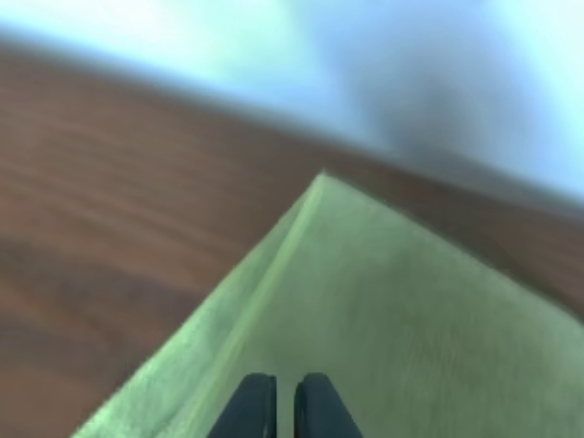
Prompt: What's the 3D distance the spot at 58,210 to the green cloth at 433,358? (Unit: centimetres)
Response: 15.3

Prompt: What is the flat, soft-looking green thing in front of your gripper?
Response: A green cloth

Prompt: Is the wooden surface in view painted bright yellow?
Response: No, the wooden surface is brown.

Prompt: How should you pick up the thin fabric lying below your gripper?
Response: Pinch a corner or fold gently and lift

